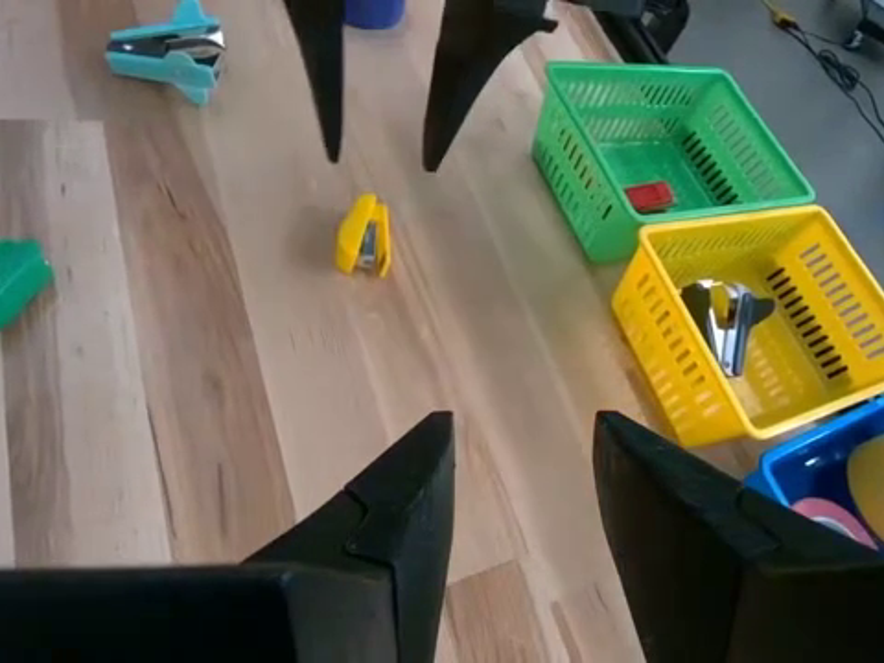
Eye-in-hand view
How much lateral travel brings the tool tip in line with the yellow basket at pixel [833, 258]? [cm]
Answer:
20.2 right
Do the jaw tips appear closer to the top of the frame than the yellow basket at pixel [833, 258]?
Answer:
no
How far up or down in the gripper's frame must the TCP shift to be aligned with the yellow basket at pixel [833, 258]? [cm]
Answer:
2.7 down
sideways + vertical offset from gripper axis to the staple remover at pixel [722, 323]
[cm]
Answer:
12.7 right, 5.6 down
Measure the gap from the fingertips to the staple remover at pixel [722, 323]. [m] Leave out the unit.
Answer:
0.258
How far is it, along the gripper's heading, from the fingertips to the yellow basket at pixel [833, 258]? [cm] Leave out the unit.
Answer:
25.0
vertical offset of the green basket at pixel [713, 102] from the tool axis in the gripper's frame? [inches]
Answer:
2.4 up
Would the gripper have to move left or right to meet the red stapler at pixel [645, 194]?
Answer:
right
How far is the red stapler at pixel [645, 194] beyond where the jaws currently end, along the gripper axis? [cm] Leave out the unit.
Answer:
26.9
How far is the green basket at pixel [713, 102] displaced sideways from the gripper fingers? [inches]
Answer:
5.9 right
